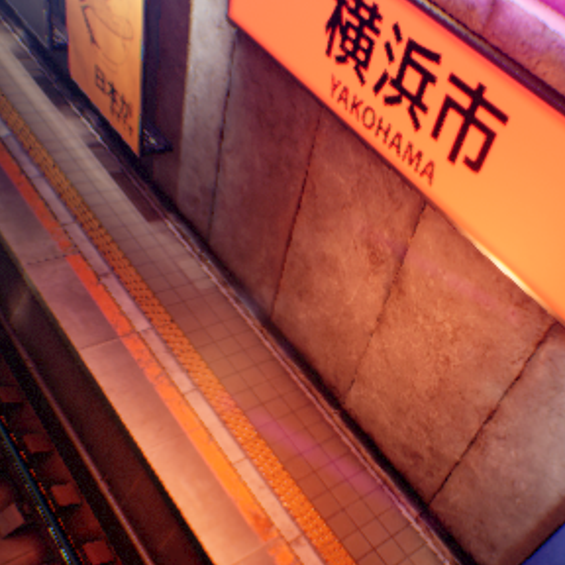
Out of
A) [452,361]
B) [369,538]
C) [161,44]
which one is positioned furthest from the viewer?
[161,44]

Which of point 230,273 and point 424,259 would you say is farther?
point 230,273

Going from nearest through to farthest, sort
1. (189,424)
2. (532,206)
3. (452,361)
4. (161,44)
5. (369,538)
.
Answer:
(532,206), (452,361), (369,538), (189,424), (161,44)

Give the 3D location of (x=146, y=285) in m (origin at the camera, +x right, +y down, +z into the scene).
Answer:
(-2.17, 0.11, 11.04)

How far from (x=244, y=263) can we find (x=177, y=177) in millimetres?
2253

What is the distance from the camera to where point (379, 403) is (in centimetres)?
869

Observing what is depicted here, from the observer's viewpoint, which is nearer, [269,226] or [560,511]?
[560,511]

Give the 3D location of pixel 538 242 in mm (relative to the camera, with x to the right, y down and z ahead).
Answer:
(2438, -382, 5717)

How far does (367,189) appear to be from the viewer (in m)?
7.80

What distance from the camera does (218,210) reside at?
1107 centimetres

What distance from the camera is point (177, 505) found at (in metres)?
8.24

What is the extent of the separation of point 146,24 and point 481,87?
229 inches

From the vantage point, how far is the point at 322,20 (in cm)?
751

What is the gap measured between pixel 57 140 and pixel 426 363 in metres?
9.30

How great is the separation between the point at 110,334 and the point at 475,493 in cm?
596

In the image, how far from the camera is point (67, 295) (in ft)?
34.8

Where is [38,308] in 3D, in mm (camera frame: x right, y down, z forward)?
(-3846, 504, 11041)

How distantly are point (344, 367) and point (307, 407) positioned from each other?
0.99 m

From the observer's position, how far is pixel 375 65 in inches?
275

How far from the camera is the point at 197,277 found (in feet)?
37.5

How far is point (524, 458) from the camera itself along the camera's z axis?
262 inches

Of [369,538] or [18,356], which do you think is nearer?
[369,538]

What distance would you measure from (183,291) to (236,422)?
2.82 m
